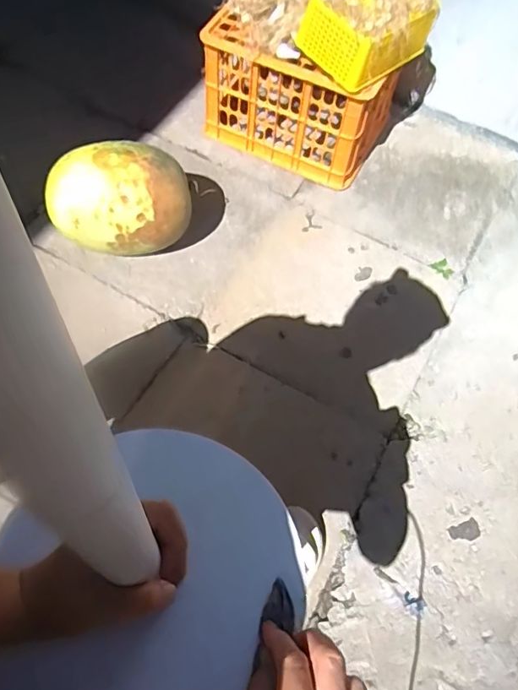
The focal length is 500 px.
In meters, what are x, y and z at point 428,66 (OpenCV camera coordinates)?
(0.472, -0.779, 1.499)

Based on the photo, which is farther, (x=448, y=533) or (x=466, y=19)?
(x=466, y=19)

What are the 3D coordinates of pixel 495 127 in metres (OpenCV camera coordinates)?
(0.678, -0.619, 1.533)

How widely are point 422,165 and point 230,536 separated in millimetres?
1372

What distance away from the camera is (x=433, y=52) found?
146.7 cm

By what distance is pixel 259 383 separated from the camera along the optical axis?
109.6 cm

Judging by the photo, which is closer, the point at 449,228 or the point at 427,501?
the point at 427,501

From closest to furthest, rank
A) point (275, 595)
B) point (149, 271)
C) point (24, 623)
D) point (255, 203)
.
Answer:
1. point (24, 623)
2. point (275, 595)
3. point (149, 271)
4. point (255, 203)

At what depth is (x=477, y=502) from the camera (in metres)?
1.02

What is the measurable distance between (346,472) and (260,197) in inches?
30.54

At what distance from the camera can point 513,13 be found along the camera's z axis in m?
1.33

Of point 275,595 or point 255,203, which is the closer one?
point 275,595

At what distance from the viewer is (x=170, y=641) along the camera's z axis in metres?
0.35

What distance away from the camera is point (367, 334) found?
1.20 metres

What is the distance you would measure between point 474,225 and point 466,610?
3.205ft

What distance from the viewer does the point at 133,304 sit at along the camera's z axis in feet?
3.83

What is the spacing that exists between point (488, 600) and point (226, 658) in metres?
0.76

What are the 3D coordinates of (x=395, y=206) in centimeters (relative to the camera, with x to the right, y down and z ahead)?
(37.2, -37.4, 143.2)

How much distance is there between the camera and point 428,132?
156.7 centimetres

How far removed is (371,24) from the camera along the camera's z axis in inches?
43.86

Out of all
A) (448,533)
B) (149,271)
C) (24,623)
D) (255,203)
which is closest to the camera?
(24,623)

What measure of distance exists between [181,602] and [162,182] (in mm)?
909

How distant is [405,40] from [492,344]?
70.5cm
